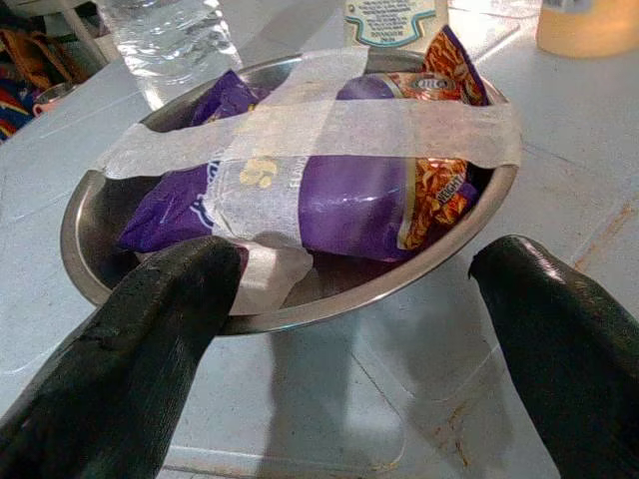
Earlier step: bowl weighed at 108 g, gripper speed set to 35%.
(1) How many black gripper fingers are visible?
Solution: There are two black gripper fingers.
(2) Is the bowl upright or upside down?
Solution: The bowl is upright.
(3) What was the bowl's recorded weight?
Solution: 108 g
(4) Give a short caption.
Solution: Purple snack bag taped into a metal bowl
(5) does the camera sit more than 84 mm from the metal bowl located at (89,250)
Return a boolean.
Solution: True
(6) The spot at (570,413) — depth? Roughly is fine.
Solution: 68 mm.
